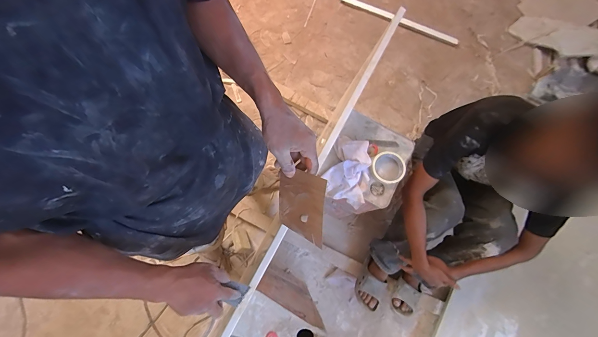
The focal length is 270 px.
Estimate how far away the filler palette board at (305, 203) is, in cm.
44.5
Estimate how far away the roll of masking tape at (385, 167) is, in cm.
77.8
